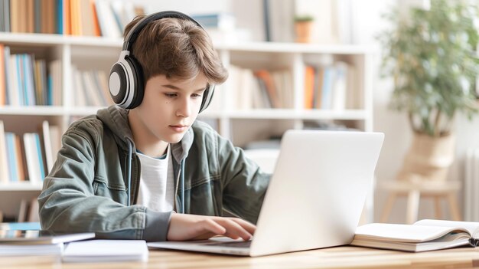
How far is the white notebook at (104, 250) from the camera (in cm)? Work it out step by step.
Edges: (61, 252), (148, 251)
Physical span: about 10.9 cm
Apparent span = sqrt((148 - 61)^2 + (252 - 251)^2) = 87 px
Focal length: about 1020 px
Distance from the camera = focal length * physical span / apparent span = 1020 * 10.9 / 87 = 127.8 cm
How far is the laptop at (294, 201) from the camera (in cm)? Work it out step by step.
Edges: (148, 243), (349, 243)
Physical span: about 27.5 cm
Apparent span = 349 - 148 = 201 px
Distance from the camera = focal length * physical span / apparent span = 1020 * 27.5 / 201 = 139.6 cm
